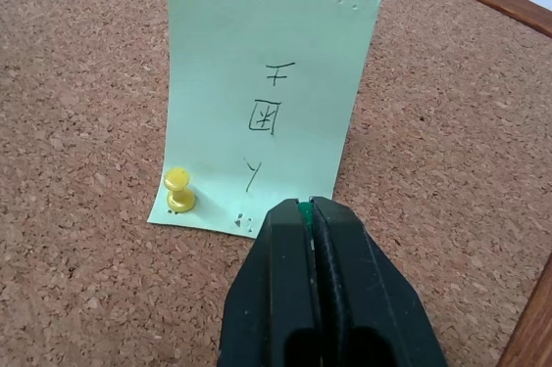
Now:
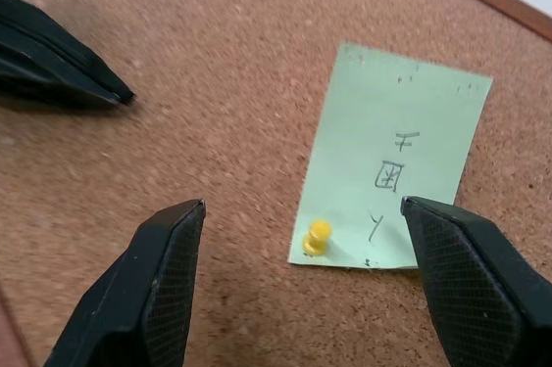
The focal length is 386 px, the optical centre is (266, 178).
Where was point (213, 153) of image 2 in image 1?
[68, 113]
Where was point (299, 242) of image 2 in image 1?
[163, 198]
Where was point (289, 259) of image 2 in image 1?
[152, 219]
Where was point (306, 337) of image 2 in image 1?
[168, 301]
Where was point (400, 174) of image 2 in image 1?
[277, 113]
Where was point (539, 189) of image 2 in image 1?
[430, 121]
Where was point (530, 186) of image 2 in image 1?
[421, 119]
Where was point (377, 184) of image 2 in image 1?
[252, 127]
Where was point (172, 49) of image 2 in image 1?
[25, 7]
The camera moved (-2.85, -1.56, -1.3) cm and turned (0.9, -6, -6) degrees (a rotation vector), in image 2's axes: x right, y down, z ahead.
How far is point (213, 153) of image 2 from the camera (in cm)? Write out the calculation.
In image 1: (68, 113)
Lens distortion: small
Without the rotation = (68, 113) rotated by (-0.9, 6, 6) degrees = (124, 105)
Shift in x = 124 - 213 = -89 px
Pixels from centre = 124 - 266 = -142 px
Depth = (focal length · move right - pixels from centre · move ahead) / shift = (386 · (-2.85) - (-142) · (-1.3)) / (-89) = (-1100.1 - 184.6) / (-89) = -1284.7 / (-89) = 14.4 cm
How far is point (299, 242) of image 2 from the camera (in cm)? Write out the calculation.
In image 1: (163, 198)
Lens distortion: small
Without the rotation = (163, 198) rotated by (-0.9, 6, 6) degrees = (203, 195)
Shift in x = 203 - 299 = -96 px
Pixels from centre = 203 - 266 = -63 px
Depth = (focal length · move right - pixels from centre · move ahead) / shift = (386 · (-2.85) - (-63) · (-1.3)) / (-96) = (-1100.1 - 81.9) / (-96) = -1182 / (-96) = 12.3 cm
